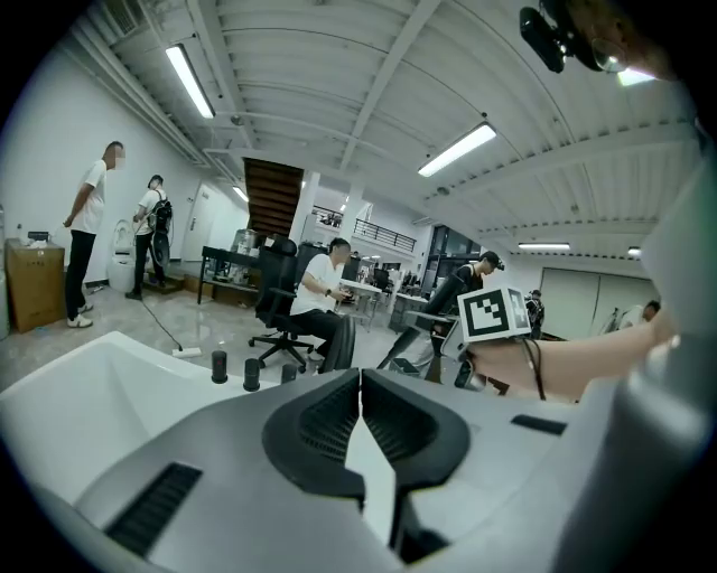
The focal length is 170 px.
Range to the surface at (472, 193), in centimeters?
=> The surface at (472, 193) sits about 225.4 centimeters away.
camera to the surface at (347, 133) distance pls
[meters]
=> Its depth is about 1.963 meters.
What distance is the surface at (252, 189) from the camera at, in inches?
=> Somewhere near 128.3 inches.
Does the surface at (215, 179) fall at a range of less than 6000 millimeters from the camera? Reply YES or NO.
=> YES
